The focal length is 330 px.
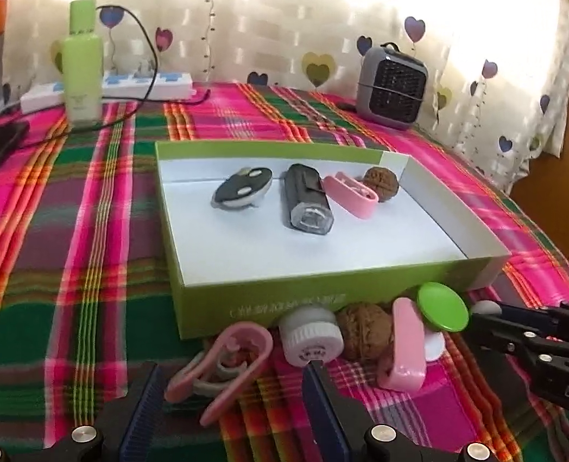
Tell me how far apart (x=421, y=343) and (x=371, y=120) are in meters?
0.459

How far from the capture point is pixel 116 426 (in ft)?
0.216

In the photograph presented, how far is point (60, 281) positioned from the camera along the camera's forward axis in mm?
151

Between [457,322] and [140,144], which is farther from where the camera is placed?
[140,144]

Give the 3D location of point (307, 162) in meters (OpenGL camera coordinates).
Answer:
(0.020, 0.057, -0.277)

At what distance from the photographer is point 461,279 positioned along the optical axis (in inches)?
7.96

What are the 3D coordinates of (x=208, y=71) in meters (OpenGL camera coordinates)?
(-0.128, 0.301, -0.559)

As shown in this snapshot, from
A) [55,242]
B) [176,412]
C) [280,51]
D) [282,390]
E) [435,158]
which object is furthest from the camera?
[280,51]

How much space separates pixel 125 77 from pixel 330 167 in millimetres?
348

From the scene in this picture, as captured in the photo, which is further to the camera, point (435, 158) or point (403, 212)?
point (435, 158)

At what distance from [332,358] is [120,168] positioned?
0.722 feet

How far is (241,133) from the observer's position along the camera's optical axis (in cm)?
35.6

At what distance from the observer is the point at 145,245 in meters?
0.186

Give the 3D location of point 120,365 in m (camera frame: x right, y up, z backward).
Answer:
(-0.071, -0.058, -0.124)

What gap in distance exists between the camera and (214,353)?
4.89 inches

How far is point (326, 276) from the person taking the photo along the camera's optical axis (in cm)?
14.7

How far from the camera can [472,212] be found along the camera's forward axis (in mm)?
251

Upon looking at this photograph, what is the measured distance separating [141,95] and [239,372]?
0.407 m

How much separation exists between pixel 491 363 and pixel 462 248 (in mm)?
112

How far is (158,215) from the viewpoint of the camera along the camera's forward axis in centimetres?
21.0

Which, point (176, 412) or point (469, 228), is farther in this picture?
point (469, 228)

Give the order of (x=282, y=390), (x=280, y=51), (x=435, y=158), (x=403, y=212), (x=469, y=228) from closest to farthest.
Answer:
1. (x=282, y=390)
2. (x=469, y=228)
3. (x=403, y=212)
4. (x=435, y=158)
5. (x=280, y=51)

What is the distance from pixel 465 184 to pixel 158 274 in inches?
16.26
